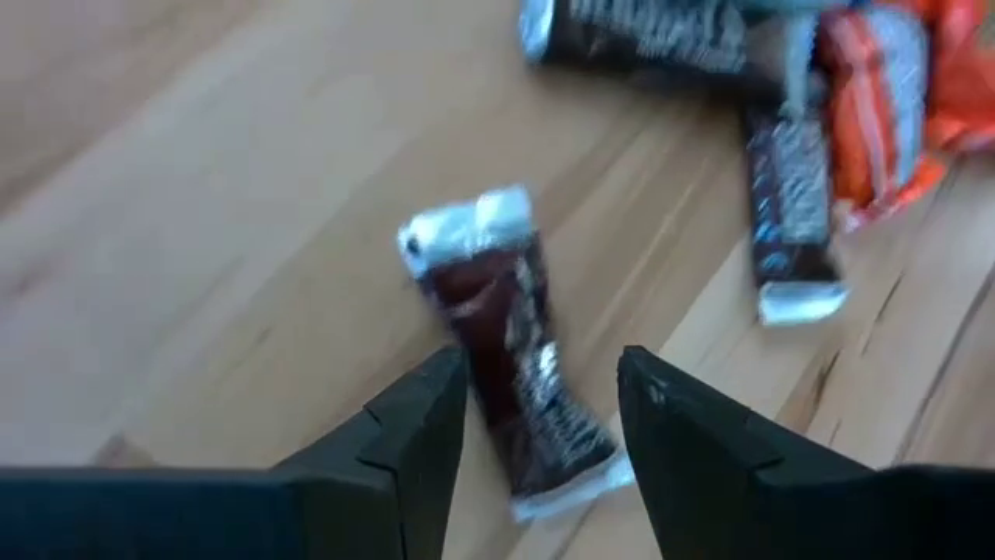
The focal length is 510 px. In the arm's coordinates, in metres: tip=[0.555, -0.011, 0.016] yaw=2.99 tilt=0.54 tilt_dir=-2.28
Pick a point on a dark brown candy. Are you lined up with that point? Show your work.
Dark brown candy: at (501, 346)
Where the gripper would land: (536, 369)
Offset right in the picture ≈ -0.009 m
Offset up in the picture ≈ 0.005 m
Picture right, in the arm's axes = (cos(yaw), sin(yaw)) = (cos(2.99), sin(2.99)) = (-0.989, 0.151)
Picture up, in the arm's axes = (-sin(yaw), cos(yaw)) = (-0.151, -0.989)
Move = offset right * picture right + offset up * picture up = -0.009 * (-0.989, 0.151) + 0.005 * (-0.151, -0.989) = (0.008, -0.006) m
Target = tip + move = (0.555, -0.011) + (0.008, -0.006) = (0.563, -0.017) m
Length of the move = sqrt(0.008^2 + (-0.006)^2) = 0.010 m
Lined up (within 0.02 m)? 0.010 < 0.02, so yes
